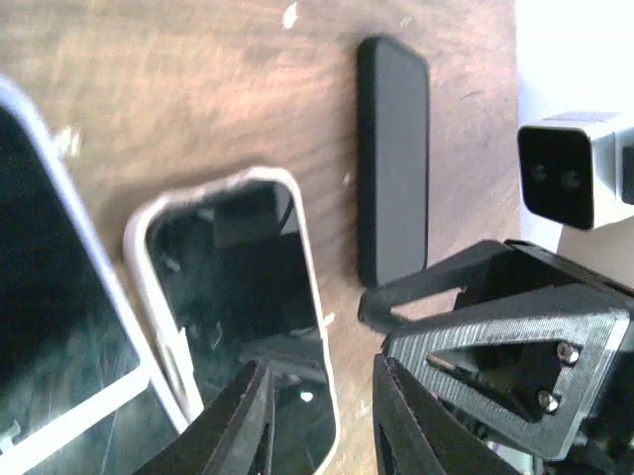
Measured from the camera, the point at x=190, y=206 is 13.0 cm away.
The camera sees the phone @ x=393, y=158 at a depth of 23.6 cm.
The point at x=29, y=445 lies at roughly 9.6 cm from the camera.
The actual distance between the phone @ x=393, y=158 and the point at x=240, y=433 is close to 20.1 cm.
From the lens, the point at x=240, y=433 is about 6.1 cm away.
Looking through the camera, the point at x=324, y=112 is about 19.9 cm away.
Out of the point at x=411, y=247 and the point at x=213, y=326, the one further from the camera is the point at x=411, y=247.
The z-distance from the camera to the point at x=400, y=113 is 23.8 cm.
